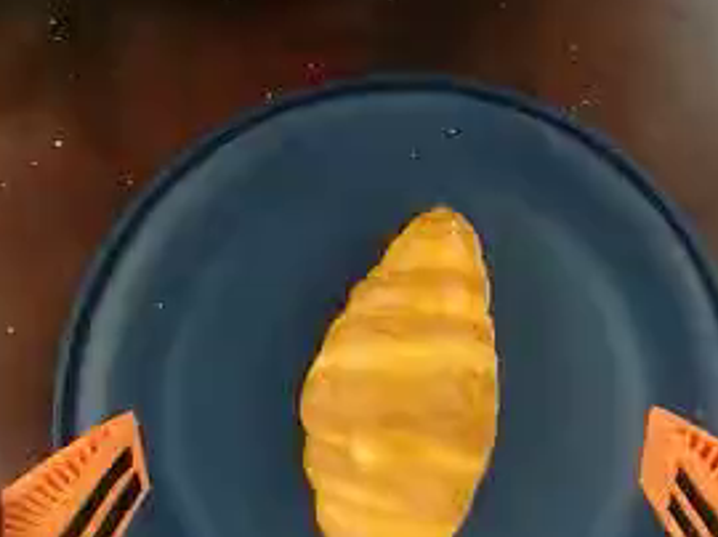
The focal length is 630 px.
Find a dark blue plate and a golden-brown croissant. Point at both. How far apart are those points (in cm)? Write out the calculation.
Dark blue plate: at (208, 293), depth ≈ 24.7 cm
Golden-brown croissant: at (402, 410), depth ≈ 20.4 cm
Difference in the image plane ≈ 8.4 cm
Depth difference = 24.7 - 20.4 = 4.3 cm
Straight-line distance = sqrt(difference in the image plane^2 + depth difference^2) = sqrt(8.4^2 + 4.3^2) = 9.4 cm
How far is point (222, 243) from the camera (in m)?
0.248
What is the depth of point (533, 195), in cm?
25.0
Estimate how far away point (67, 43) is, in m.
0.269
